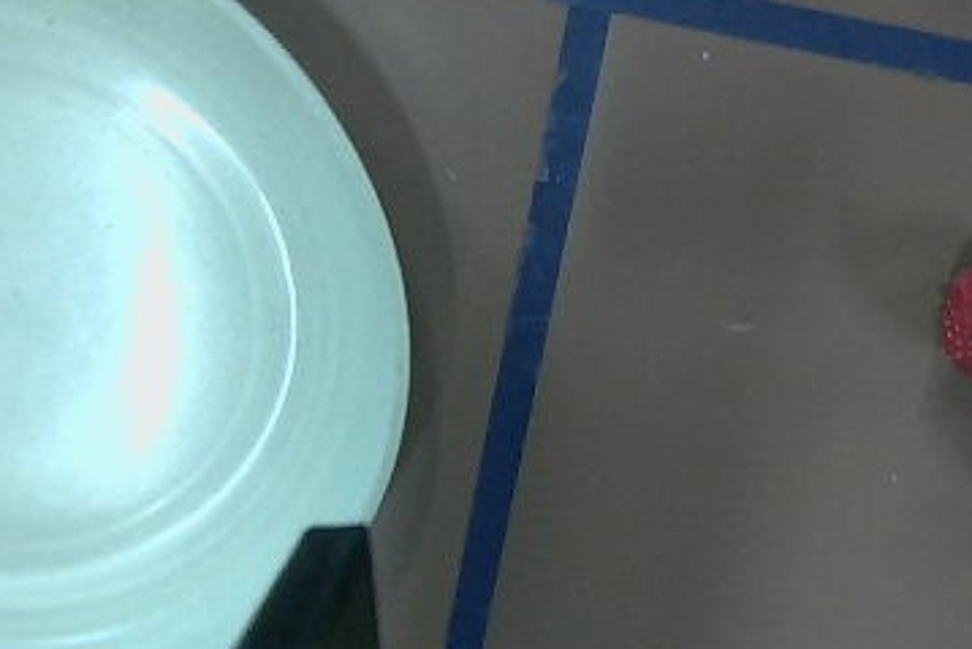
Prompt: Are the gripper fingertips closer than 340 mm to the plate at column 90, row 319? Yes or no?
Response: Yes

